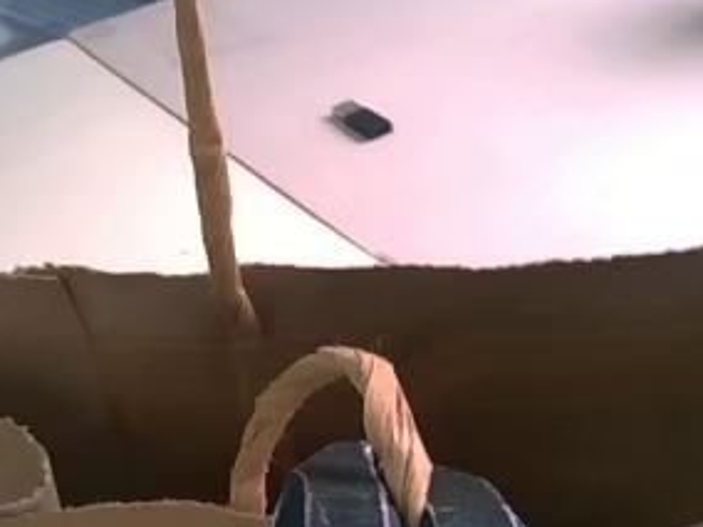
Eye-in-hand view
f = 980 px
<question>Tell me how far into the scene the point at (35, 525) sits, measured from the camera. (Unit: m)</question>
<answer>0.107 m</answer>
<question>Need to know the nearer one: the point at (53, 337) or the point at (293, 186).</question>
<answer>The point at (53, 337)</answer>
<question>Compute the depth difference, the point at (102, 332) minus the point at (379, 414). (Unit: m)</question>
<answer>0.058 m</answer>
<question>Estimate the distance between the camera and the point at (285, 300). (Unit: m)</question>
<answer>0.147 m</answer>
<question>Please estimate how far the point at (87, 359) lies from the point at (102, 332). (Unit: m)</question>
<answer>0.005 m</answer>
